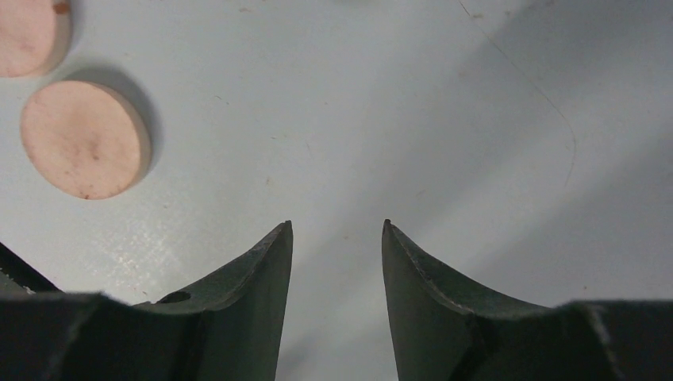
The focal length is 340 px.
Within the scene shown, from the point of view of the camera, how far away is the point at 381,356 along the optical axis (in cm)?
30.6

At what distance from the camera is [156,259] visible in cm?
28.7

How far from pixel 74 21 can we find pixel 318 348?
31.7cm

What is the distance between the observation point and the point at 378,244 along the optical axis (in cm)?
27.5

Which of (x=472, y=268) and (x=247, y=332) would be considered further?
(x=472, y=268)

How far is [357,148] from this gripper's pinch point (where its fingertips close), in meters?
0.115

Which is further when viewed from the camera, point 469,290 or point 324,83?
point 324,83

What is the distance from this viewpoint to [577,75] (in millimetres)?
233

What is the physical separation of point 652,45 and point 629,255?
156 millimetres

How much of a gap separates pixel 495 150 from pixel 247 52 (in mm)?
191

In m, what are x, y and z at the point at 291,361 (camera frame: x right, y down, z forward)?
(-0.044, 0.157, 0.312)

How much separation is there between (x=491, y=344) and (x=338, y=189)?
8.50 inches

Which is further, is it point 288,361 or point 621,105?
point 288,361

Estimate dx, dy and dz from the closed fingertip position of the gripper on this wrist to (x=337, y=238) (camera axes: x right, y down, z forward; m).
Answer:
(0.000, 0.021, 0.125)

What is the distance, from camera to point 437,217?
10.48 inches

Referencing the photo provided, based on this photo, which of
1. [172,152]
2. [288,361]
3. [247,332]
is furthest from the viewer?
[288,361]

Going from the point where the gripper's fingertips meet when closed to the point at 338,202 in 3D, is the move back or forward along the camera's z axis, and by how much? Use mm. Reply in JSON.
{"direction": "forward", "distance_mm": 116}

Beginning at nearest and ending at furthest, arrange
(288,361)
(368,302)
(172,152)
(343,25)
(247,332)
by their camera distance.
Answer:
1. (247,332)
2. (343,25)
3. (172,152)
4. (368,302)
5. (288,361)

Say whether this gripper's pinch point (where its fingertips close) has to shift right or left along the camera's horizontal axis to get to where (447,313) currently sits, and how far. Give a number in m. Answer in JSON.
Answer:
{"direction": "right", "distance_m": 0.021}

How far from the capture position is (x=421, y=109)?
0.244 metres

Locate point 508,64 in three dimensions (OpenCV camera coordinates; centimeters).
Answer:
(11.6, -8.6, 23.3)

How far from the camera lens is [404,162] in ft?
0.836

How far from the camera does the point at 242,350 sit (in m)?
0.071

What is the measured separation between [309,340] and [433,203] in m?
0.163

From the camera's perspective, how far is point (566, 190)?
0.256 meters

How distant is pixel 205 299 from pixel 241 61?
0.679 ft

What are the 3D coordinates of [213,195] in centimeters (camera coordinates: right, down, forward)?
(-9.9, 0.4, 26.8)
